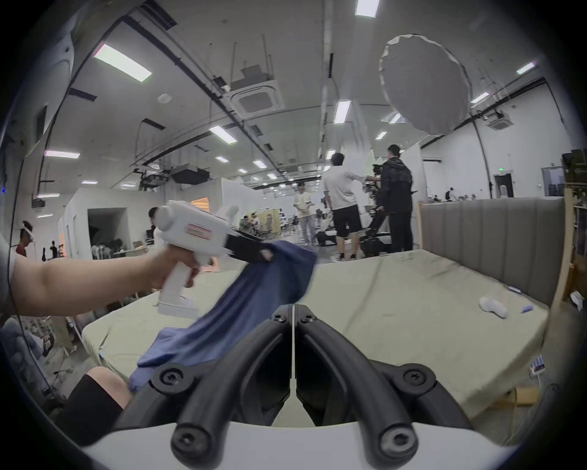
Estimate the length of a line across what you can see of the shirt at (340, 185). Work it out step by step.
Actual span ≈ 65.6 cm
Edges: (333, 210), (346, 169)
Span in pixels = √((346 − 333)² + (210 − 169)²) = 43 px
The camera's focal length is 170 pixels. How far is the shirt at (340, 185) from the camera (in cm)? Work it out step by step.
Depth = focal length × actual span ÷ span in pixels = 170 × 65.6 ÷ 43 = 259.3 cm
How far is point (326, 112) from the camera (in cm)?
603.5
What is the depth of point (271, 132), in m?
7.364
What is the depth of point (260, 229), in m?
7.637
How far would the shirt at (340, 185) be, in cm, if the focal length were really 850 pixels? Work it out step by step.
Depth = focal length × actual span ÷ span in pixels = 850 × 65.6 ÷ 43 = 1296.7 cm
